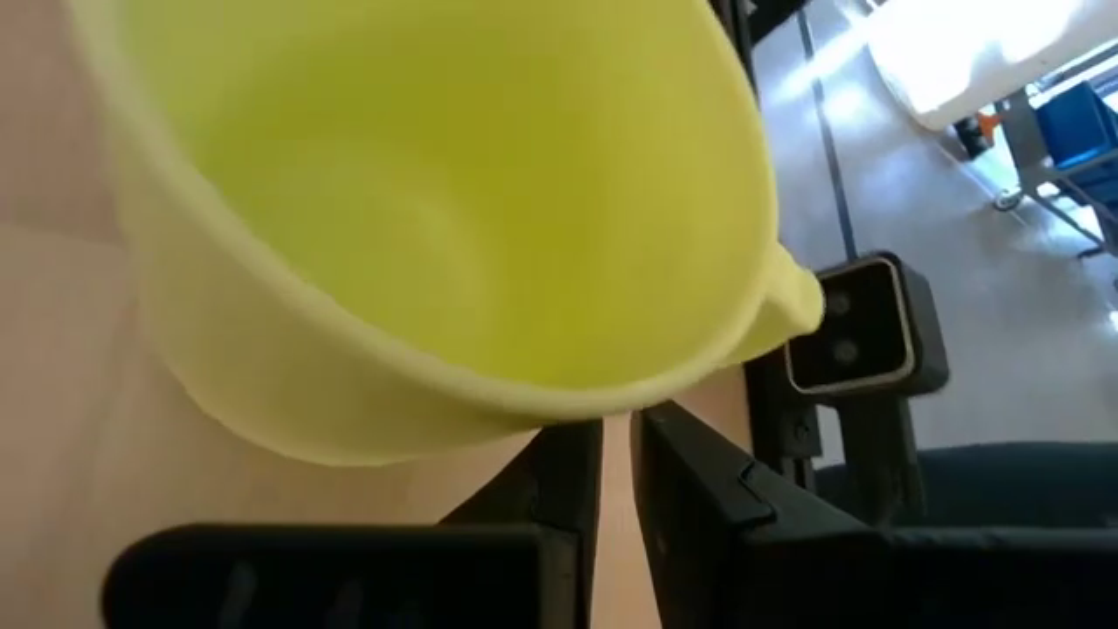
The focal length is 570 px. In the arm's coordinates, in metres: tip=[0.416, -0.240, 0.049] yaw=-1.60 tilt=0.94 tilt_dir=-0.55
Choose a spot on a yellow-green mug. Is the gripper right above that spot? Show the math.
Yellow-green mug: pixel (448, 191)
Spot straight below the gripper: (492, 460)
Gap right in the image ≈ -0.028 m
Gap up in the image ≈ 0.060 m
Image right, in the arm's axes = (cos(yaw), sin(yaw)) = (cos(-1.60), sin(-1.60)) = (-0.029, -1.000)
Image up, in the arm's axes = (-sin(yaw), cos(yaw)) = (1.000, -0.029)
Move = gap right * image right + gap up * image up = -0.028 * (-0.029, -1.000) + 0.060 * (1.000, -0.029) = (0.061, 0.026) m
Goal = tip + move = (0.416, -0.240) + (0.061, 0.026) = (0.477, -0.214) m
Distance to move = sqrt(0.061^2 + 0.026^2) = 0.066 m
Lined up (within 0.02 m)? 0.066 >= 0.02, so no
